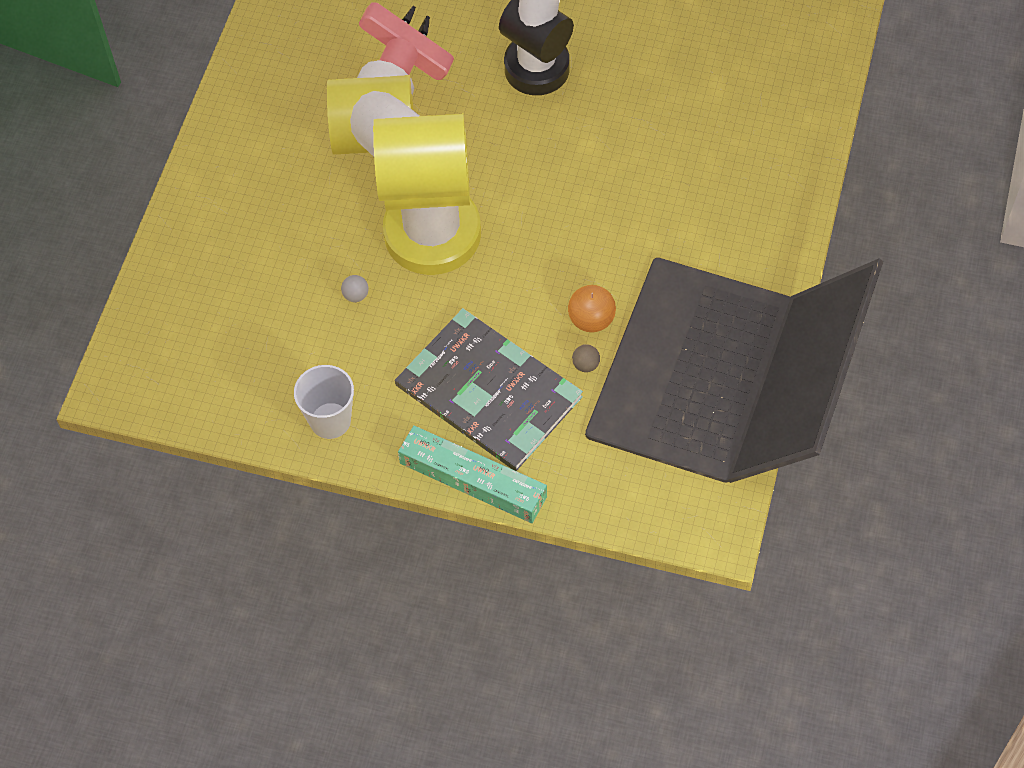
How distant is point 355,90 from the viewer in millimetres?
2796

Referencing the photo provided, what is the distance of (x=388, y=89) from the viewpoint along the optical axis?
2.79 meters

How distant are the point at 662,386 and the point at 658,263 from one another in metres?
0.20

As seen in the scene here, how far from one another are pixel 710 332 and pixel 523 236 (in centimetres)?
32.0

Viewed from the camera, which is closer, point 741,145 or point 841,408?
point 741,145

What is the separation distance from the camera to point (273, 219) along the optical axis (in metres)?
2.92

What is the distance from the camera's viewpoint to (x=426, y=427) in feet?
9.01

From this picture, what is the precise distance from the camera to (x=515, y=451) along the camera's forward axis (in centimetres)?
270.5

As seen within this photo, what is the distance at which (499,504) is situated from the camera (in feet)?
8.75

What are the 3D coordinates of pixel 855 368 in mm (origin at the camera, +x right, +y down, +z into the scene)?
(637, -29, 3622)

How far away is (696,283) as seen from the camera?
2.83 m

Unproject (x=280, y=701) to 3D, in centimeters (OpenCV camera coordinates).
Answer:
(-39.6, 54.3, 333.7)

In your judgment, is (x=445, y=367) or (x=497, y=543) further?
(x=497, y=543)

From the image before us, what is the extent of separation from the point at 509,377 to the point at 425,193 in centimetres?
32.4

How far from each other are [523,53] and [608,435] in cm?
63.7

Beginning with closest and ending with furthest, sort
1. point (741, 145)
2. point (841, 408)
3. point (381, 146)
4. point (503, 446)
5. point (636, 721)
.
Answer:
point (381, 146) < point (503, 446) < point (741, 145) < point (636, 721) < point (841, 408)

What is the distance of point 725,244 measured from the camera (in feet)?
9.45
